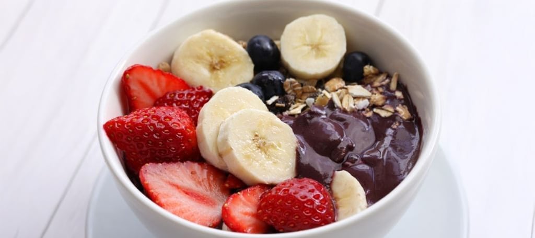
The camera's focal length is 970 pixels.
[request] Is the round banana slice at (258, 147)'s width under 2cm?
[reply] nope
[request] Figure out the length of the red strawberry at (154, 136). Report lengths in centimetres. Tell me briefly.
[reply] Estimated 3.3cm.
[request] Longest visible extent of the banana slice at (212, 61)? Report lengths in centimetres. Tell me briefly.
[reply] close to 3.3cm
[request] Looking at this picture, how long is the blueberry at (264, 53)? Report lengths in centimetres. Tell me briefly.
[reply] Estimated 1.6cm.
